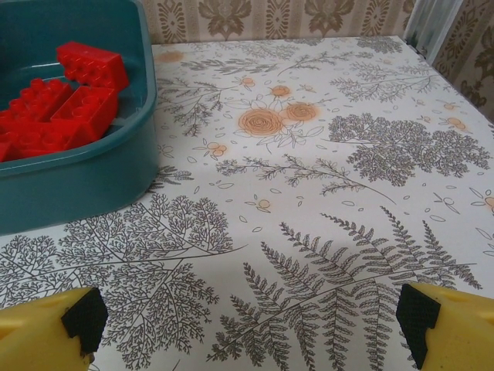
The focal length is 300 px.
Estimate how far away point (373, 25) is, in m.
0.43
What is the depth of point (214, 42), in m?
0.38
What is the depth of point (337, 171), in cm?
23.2
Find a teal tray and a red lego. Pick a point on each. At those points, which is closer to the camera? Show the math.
Teal tray: at (89, 181), depth ≈ 17.3 cm
Red lego: at (95, 67), depth ≈ 27.6 cm
Compare the depths: 17.3 < 27.6
Answer: teal tray
